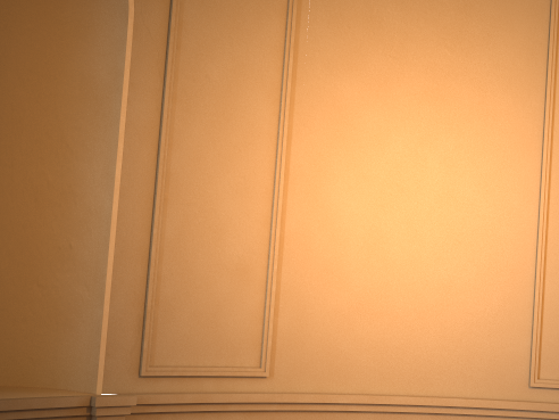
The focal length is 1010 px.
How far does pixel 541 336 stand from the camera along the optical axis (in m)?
5.59

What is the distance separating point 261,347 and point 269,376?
0.16 metres

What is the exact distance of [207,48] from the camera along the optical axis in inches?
203

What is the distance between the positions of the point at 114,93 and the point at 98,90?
0.10m

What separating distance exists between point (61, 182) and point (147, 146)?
0.44 meters

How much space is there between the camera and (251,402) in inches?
203

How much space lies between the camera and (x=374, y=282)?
5.50m

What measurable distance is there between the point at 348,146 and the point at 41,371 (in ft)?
6.39

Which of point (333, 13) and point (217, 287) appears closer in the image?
point (217, 287)

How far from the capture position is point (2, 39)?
492 cm

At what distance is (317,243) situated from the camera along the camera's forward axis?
17.7 feet

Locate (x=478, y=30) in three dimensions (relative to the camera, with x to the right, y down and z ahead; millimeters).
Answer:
(1142, -1032, 5710)

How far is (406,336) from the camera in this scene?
552 centimetres

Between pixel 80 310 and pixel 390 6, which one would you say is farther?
pixel 390 6

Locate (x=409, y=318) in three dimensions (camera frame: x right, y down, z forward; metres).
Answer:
(0.72, 0.60, 5.53)

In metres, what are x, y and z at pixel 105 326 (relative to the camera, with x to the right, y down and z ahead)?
(-0.80, 0.54, 4.78)

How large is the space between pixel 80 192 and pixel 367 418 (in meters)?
1.93

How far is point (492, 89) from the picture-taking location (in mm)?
5693

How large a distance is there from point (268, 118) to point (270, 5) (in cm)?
60

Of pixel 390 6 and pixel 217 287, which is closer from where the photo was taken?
pixel 217 287

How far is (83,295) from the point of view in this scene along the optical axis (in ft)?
16.0
